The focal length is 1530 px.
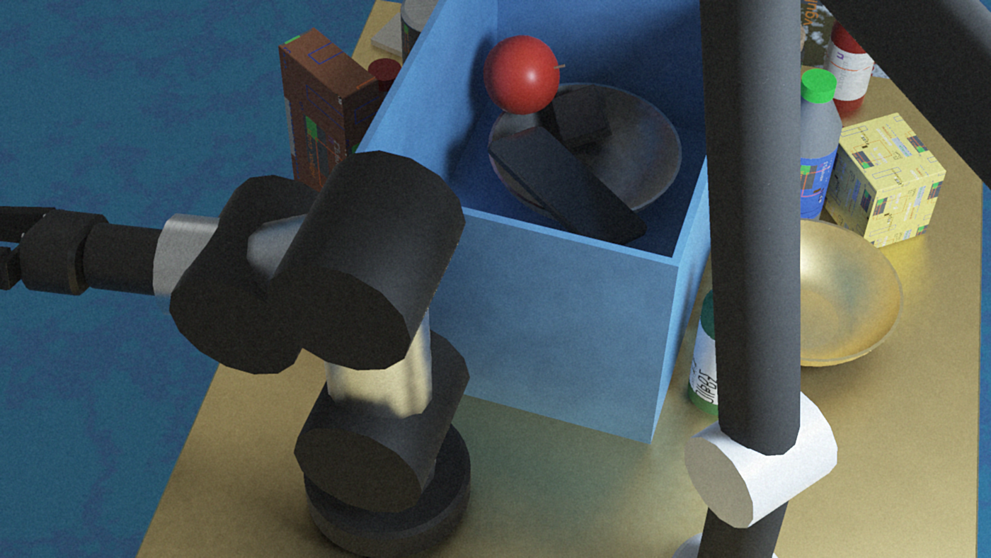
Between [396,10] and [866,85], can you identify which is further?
[396,10]

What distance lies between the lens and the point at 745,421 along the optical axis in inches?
37.89

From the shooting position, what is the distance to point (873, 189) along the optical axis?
1.341 m

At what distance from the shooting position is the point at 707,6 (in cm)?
79.7

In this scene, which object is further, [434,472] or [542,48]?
[542,48]

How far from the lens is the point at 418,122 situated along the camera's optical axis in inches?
50.73

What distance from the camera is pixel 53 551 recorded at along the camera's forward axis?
7.001 feet

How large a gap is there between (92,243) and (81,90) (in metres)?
1.726

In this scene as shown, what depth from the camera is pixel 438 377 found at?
3.698 ft

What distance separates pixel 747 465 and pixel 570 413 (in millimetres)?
303

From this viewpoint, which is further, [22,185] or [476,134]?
[22,185]

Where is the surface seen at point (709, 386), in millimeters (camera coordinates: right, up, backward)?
(175, -88, -1251)

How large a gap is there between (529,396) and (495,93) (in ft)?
0.982

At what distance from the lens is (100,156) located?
8.689ft

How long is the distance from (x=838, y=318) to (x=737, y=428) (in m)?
0.403

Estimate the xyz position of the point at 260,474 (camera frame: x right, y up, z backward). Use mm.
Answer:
(-189, -157, -1229)

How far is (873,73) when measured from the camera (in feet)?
6.461
